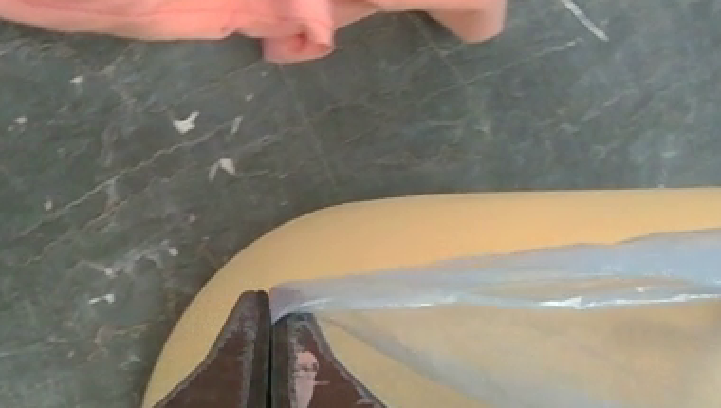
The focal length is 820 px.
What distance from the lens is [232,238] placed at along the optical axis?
339 mm

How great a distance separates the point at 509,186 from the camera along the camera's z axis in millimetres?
427

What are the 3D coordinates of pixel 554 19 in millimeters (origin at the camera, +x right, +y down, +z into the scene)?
(101, -97, 442)

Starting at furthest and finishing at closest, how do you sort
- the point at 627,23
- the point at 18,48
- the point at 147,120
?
the point at 627,23
the point at 147,120
the point at 18,48

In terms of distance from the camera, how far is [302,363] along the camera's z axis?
0.105 meters

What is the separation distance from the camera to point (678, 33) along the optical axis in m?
0.502

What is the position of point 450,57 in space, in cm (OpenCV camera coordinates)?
(4.3, -7.1, 40.3)

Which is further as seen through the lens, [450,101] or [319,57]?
[450,101]

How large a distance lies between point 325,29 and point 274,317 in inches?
8.39

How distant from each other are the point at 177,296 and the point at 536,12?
0.786 ft

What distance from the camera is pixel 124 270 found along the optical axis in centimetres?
31.3

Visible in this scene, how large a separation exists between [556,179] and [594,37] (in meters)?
0.083

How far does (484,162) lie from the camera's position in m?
0.416

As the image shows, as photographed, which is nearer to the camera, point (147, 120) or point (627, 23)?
point (147, 120)

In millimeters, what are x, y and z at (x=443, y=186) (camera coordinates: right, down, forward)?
(39, -8, 402)

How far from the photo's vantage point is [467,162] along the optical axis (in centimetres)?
41.0

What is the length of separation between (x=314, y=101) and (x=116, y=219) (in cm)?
10.2

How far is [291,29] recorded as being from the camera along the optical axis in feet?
1.065

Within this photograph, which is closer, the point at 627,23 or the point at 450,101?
the point at 450,101

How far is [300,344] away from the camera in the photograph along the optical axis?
112 mm

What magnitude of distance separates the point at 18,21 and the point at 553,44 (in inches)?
10.78

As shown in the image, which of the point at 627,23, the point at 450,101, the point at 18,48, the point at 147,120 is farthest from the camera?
the point at 627,23

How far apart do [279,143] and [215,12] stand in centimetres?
6.2
